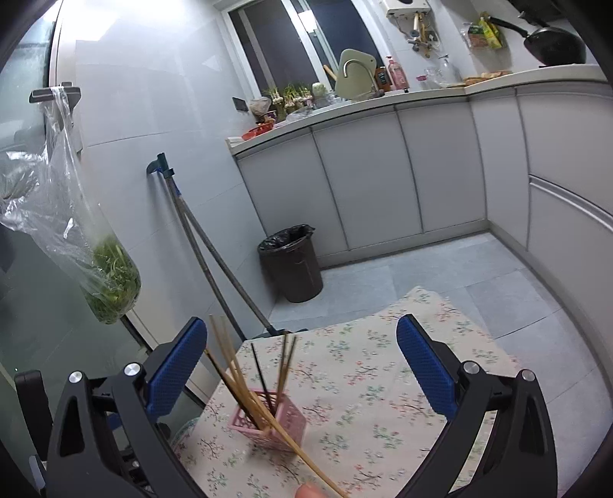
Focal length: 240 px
Would the point at [431, 78] be more than 180 cm from the camera in this shot? Return a boolean.
false
Would the point at [445, 209] be more than 42 cm from the camera in this shot? Return a boolean.
true
Would the point at [257, 111] be more than 70 cm from the camera in this shot? Return a boolean.
true
Would the point at [143, 149] be more than 90 cm from the camera in this shot? Return a boolean.
false
Would the point at [387, 438] be more than 10 cm from the camera in this shot? Return a boolean.
true
Would the point at [199, 75] be more than 40 cm from the camera in this shot? Return a boolean.
true
Along the viewing direction, how far away is the point at [453, 187]? Use a full sentence.
The estimated depth of the point at [453, 187] from the camera is 95.5 cm.
